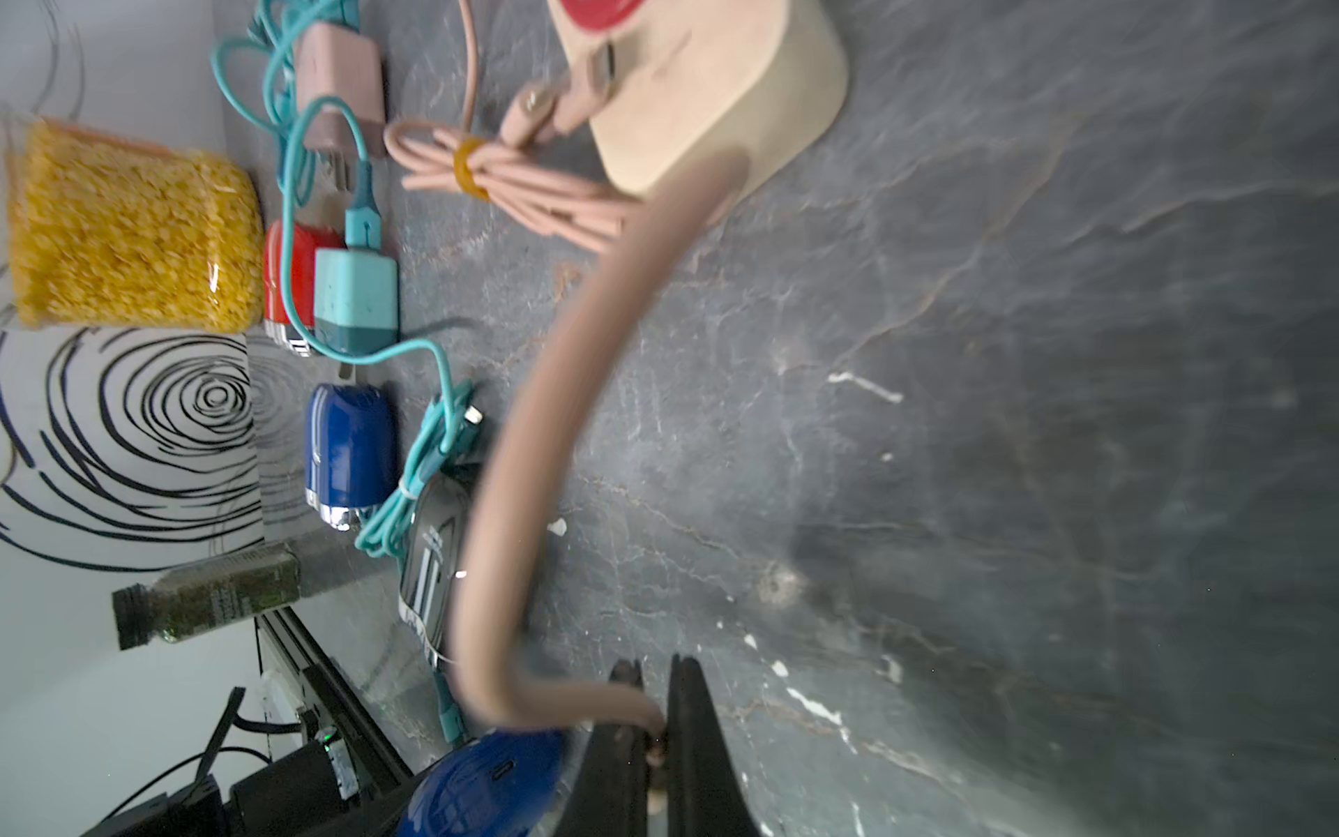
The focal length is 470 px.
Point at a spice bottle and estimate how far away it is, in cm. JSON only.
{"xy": [211, 594], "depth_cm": 36.5}
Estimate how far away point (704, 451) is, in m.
0.129
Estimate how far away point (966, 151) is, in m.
0.085
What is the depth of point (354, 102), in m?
0.211
